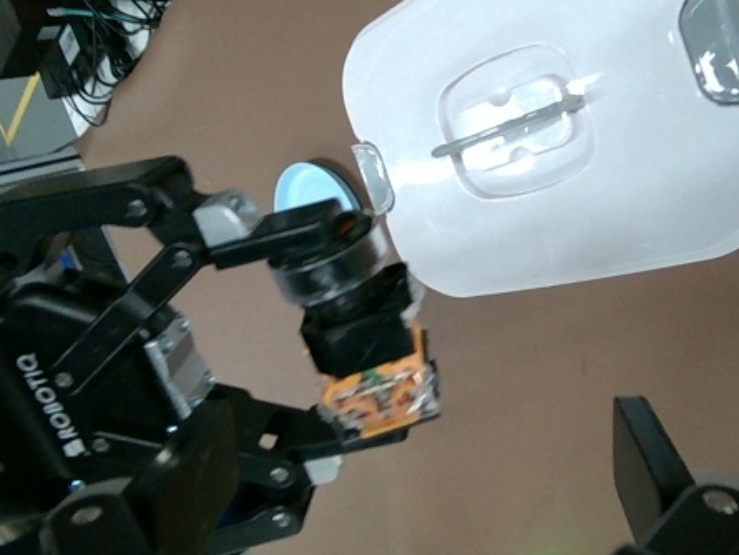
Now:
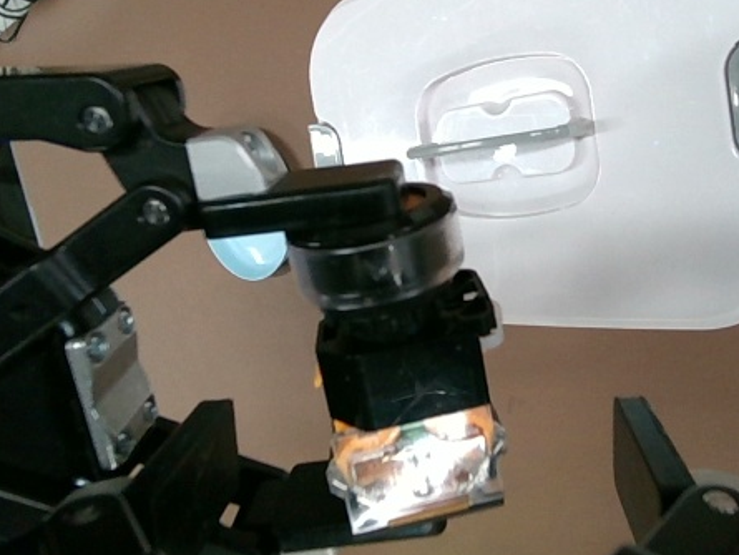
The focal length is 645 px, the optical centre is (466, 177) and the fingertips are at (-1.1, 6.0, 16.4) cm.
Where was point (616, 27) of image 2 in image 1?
[584, 10]
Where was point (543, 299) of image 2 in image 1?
[568, 259]
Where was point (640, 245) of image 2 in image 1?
[639, 195]
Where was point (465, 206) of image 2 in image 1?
[492, 190]
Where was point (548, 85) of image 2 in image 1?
[540, 71]
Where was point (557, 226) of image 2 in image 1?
[567, 193]
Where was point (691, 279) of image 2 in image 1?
[688, 218]
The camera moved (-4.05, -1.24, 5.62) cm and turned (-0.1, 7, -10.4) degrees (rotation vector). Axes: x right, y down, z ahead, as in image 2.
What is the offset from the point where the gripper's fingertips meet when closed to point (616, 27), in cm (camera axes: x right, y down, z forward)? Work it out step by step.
Match in image 1: (584, 10)
Lens distortion: small
Without the rotation = (584, 10) rotated by (0.1, -7, 10.4) degrees = (532, 28)
Disparity in x = 532 - 616 = -84 px
Pixels from centre = 532 - 466 = 66 px
Depth = (focal length · move right - pixels from centre · move ahead) / disparity = (645 · (-4.05) - 66 · 5.62) / (-84) = (-2612.25 - 370.92) / (-84) = -2983.17 / (-84) = 35.5 cm
Right of the camera = (x - centre x) · depth / focal length = (616 - 466) · 35.5 / 645 = 8.3 cm
Down from the camera = (y - centre y) · depth / focal length = (27 - 177) · 35.5 / 645 = -8.3 cm
Offset = (right, down, depth) - fingertips = (8.3, -8.3, 35.5) - (-1.1, 6.0, 16.4) = (9.4, -14.3, 19.1) cm
Would closing now pinch that exact spot? no
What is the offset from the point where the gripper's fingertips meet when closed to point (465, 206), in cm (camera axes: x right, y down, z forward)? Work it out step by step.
Match in image 1: (492, 190)
Lens distortion: small
Without the rotation = (492, 190) rotated by (0.1, -7, 10.4) degrees = (411, 186)
Disparity in x = 411 - 465 = -54 px
Pixels from centre = 411 - 466 = -55 px
Depth = (focal length · move right - pixels from centre · move ahead) / disparity = (645 · (-4.05) - (-55) · 5.62) / (-54) = (-2612.25 - (-309.1)) / (-54) = -2303.15 / (-54) = 42.7 cm
Right of the camera = (x - centre x) · depth / focal length = (465 - 466) · 42.7 / 645 = -0.1 cm
Down from the camera = (y - centre y) · depth / focal length = (206 - 177) · 42.7 / 645 = 1.9 cm
Offset = (right, down, depth) - fingertips = (-0.1, 1.9, 42.7) - (-1.1, 6.0, 16.4) = (1.0, -4.1, 26.3) cm
Would closing now pinch that exact spot? no
